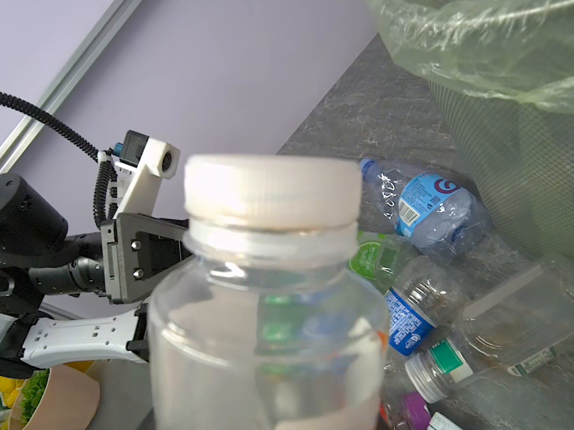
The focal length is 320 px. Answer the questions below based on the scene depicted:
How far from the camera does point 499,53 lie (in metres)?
0.156

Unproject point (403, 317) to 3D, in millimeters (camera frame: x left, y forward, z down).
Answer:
(-117, 334, 98)

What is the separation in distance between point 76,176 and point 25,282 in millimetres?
353

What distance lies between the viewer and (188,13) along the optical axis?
593mm

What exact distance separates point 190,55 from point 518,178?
0.574 meters

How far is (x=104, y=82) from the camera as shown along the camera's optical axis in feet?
1.853

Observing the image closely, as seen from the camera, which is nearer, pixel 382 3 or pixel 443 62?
pixel 443 62

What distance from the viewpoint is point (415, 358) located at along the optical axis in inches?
12.74

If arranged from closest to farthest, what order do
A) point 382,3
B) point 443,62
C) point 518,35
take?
point 518,35
point 443,62
point 382,3

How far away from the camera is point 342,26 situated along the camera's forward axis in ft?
2.477

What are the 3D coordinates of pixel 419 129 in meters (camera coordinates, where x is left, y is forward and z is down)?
(-0.206, 0.535, -0.124)

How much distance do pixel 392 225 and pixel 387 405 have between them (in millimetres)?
222

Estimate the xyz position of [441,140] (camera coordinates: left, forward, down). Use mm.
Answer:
(-223, 500, -100)

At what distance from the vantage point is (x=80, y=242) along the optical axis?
298 millimetres

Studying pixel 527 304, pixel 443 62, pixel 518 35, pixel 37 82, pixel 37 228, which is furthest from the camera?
pixel 37 82

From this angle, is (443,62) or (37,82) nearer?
(443,62)

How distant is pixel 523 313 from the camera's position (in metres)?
0.283

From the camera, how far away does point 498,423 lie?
29.7cm

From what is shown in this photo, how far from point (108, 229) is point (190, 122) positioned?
0.456 meters

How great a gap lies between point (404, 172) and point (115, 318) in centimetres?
44.4

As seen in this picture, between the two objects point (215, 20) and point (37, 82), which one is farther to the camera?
point (215, 20)

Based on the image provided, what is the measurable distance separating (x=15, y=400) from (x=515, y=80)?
956mm

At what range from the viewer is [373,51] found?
2.392ft
